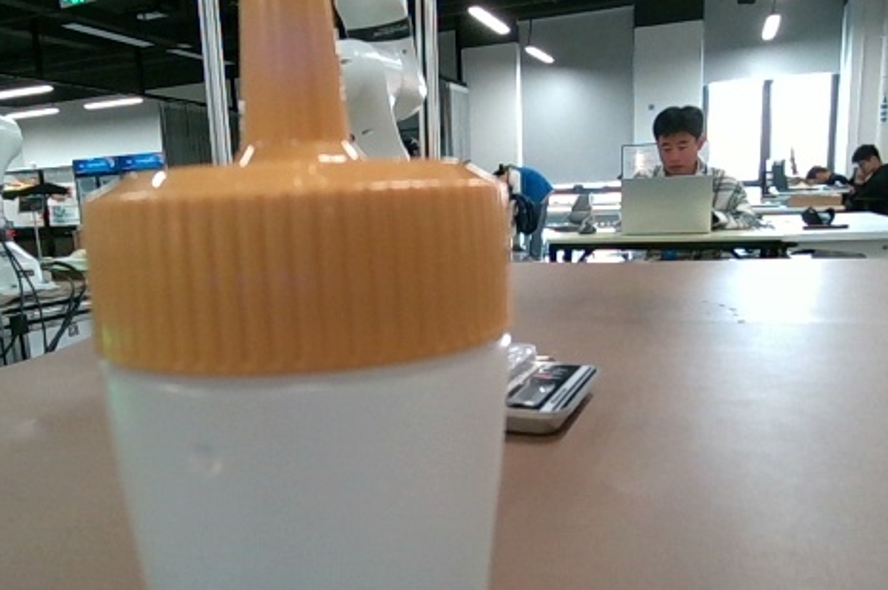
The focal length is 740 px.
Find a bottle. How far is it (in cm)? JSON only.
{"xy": [303, 299], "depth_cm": 7.0}
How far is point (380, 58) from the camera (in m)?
1.082
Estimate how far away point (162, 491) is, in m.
0.079
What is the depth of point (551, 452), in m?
0.475
